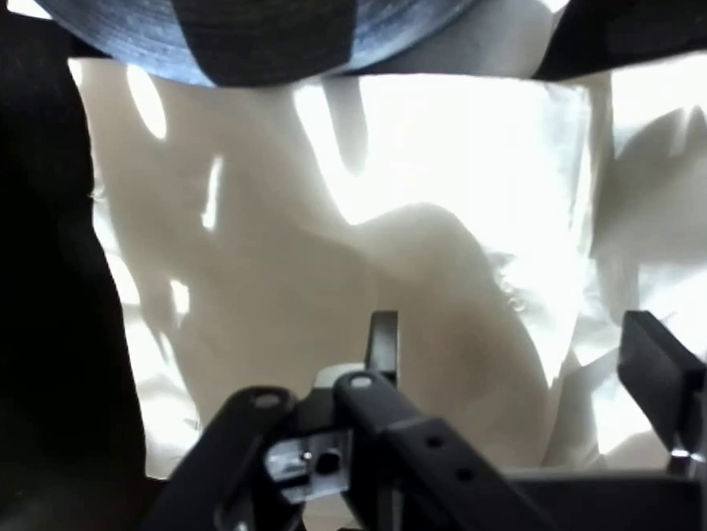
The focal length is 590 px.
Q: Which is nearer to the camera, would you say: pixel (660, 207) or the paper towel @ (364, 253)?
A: Pixel (660, 207)
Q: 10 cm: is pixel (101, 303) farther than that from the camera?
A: Yes
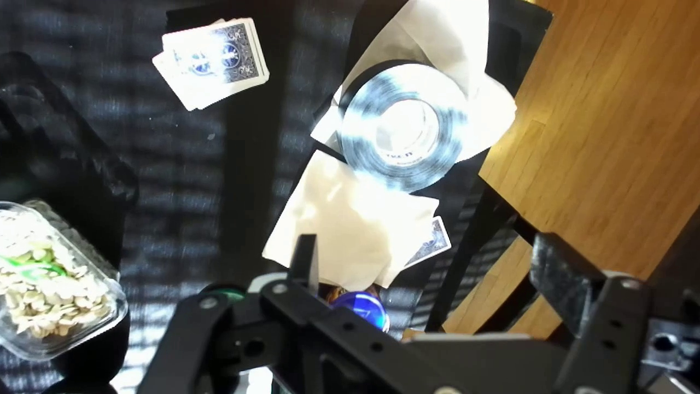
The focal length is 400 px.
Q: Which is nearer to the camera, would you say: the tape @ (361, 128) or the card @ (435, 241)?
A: The tape
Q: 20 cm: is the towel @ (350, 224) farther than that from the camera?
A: Yes
